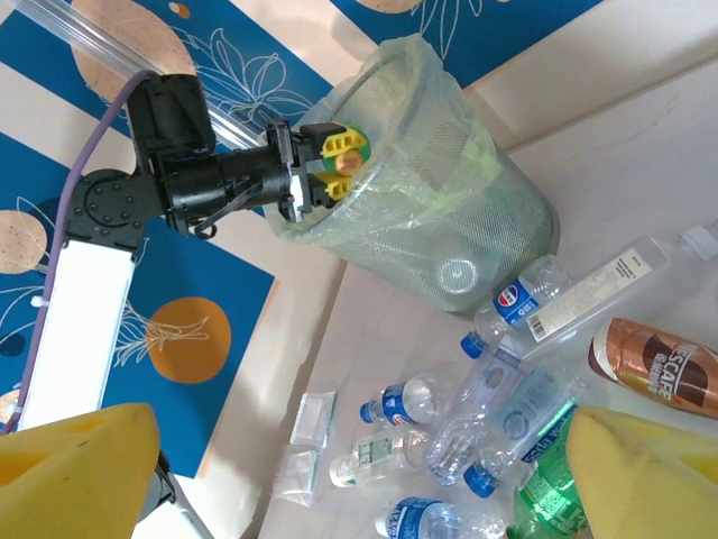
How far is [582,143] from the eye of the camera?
61.2 cm

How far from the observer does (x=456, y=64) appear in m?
0.648

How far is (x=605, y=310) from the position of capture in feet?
1.374

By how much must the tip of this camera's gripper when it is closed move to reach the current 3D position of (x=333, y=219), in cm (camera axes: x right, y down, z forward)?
(-2.4, -8.3, 34.2)

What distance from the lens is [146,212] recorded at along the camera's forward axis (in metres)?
0.373

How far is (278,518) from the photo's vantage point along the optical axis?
0.752 m

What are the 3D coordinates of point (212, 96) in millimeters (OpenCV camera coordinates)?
(-288, -346, 875)

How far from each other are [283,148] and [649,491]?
0.385 metres

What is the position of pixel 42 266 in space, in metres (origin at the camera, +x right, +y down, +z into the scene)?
(-0.509, -0.005, 0.706)

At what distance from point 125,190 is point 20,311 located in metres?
0.479

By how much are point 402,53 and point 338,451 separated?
0.585m

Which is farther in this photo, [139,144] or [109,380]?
[109,380]

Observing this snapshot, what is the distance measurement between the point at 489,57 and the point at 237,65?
436 mm

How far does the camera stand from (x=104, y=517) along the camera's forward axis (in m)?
0.076

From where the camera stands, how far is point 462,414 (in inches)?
19.60

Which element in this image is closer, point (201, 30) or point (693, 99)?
point (693, 99)

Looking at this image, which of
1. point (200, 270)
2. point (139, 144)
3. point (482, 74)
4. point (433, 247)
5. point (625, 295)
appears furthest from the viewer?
point (200, 270)

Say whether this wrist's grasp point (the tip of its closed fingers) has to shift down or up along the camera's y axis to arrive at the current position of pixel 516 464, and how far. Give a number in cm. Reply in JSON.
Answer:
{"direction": "down", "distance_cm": 15.4}

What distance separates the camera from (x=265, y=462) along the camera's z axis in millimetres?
871

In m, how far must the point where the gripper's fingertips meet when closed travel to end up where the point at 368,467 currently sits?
0.512

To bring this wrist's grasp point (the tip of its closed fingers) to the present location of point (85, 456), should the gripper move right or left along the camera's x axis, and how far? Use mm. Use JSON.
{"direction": "left", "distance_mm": 45}

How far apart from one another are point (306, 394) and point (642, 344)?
0.614 meters

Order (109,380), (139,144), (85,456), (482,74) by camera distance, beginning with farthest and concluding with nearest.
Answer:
(109,380)
(482,74)
(139,144)
(85,456)

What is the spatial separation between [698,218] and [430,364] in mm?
364

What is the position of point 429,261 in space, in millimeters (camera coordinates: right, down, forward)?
(83, -10, 506)

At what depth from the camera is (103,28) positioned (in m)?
0.790

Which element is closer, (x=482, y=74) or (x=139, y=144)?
(x=139, y=144)
